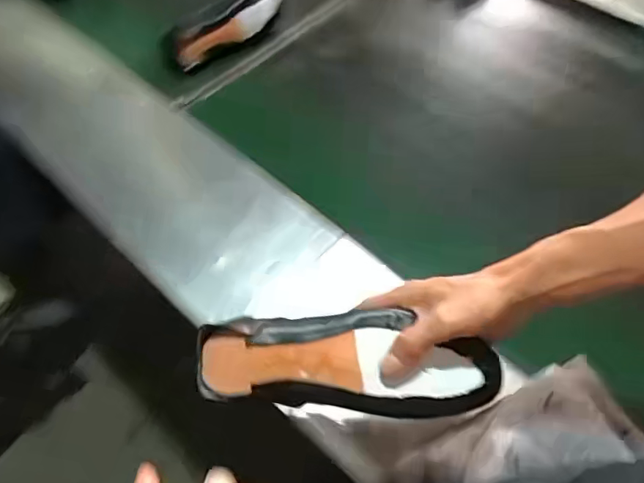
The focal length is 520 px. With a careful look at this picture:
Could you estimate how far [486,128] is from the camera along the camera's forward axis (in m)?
1.133

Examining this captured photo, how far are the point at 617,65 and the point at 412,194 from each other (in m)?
0.531

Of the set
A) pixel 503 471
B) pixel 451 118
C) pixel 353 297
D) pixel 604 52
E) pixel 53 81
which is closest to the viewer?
pixel 503 471

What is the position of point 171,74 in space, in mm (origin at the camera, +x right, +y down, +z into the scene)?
(-294, -328, 1015)

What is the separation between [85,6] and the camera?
1.227 meters

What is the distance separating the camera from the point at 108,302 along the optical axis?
4.589 feet

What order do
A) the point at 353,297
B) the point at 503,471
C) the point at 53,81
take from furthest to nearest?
1. the point at 53,81
2. the point at 353,297
3. the point at 503,471

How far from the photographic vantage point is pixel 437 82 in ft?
3.480

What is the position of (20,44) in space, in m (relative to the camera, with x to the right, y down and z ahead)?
(-0.724, -0.474, 1.252)

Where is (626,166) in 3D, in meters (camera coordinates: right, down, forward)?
(0.681, -0.167, 1.142)

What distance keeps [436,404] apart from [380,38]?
0.825 m

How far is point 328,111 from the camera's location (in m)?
1.199

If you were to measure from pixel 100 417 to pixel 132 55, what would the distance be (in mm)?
925

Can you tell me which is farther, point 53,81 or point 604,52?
point 53,81

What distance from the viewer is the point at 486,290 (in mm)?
415

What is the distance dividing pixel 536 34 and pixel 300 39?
465mm

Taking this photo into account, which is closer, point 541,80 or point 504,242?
point 541,80

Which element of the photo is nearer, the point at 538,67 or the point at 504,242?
the point at 538,67

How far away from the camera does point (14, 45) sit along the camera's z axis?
1250 millimetres

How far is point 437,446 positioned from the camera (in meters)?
0.543

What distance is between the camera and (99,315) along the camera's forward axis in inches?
54.81

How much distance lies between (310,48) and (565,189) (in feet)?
2.227

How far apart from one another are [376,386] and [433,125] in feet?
2.764
